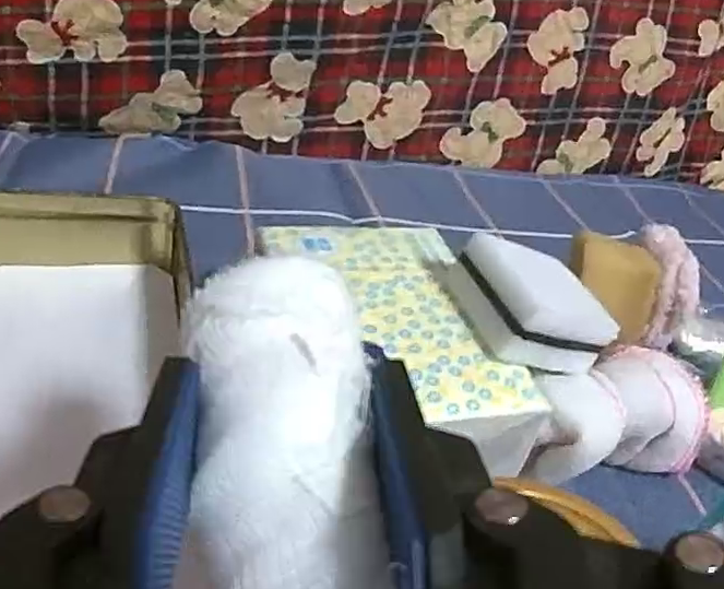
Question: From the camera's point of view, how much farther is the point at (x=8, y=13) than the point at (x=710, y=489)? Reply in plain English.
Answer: The distance from the camera to the point at (x=8, y=13) exceeds that to the point at (x=710, y=489) by 8.2 cm.

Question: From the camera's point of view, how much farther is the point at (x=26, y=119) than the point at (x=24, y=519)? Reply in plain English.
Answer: The distance from the camera to the point at (x=26, y=119) exceeds that to the point at (x=24, y=519) by 35.3 cm.

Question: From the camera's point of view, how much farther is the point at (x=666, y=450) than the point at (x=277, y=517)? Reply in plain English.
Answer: The distance from the camera to the point at (x=666, y=450) exceeds that to the point at (x=277, y=517) by 17.6 cm.

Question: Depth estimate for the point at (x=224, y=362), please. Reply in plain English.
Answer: The photo places the point at (x=224, y=362) at a depth of 11.2 cm.

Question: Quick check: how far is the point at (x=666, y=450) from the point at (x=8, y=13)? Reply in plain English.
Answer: From the point at (x=666, y=450) to the point at (x=8, y=13) it is 45.6 cm.

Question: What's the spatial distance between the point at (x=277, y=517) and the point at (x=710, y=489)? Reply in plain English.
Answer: The point at (x=277, y=517) and the point at (x=710, y=489) sit about 26.9 cm from each other.

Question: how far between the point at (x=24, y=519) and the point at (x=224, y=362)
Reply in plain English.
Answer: Taking depth into account, the point at (x=24, y=519) and the point at (x=224, y=362) are 4.6 cm apart.

